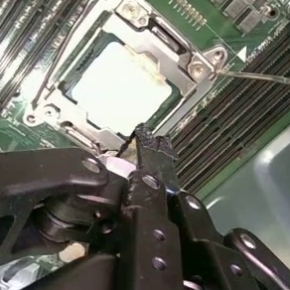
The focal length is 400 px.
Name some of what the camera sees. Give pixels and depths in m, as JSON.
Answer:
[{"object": "thin locking lever", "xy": [269, 76], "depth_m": 0.218}, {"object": "cpu cover", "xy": [152, 33], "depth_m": 0.202}]

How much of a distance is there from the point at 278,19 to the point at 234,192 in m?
0.10

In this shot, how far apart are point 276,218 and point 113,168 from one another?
4.49 inches

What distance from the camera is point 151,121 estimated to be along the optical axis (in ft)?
0.74

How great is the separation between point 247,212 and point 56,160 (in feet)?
0.49

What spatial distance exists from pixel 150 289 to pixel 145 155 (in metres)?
0.07

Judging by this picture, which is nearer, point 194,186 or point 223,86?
point 223,86

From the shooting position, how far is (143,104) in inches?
8.57

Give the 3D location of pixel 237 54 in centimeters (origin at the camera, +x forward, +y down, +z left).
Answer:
(21.7, -4.8, -4.9)

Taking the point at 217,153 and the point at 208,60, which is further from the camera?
the point at 217,153

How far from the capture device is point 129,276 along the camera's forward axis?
0.242ft

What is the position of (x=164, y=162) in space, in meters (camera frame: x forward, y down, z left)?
(0.146, 0.007, -0.007)

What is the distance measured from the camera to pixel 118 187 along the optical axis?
119 millimetres

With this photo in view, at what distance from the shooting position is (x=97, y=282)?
0.08m

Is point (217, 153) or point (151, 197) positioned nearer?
point (151, 197)

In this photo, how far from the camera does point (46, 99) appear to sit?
21.4 centimetres

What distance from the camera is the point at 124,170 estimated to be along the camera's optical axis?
13.1 centimetres

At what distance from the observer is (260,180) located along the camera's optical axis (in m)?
0.23
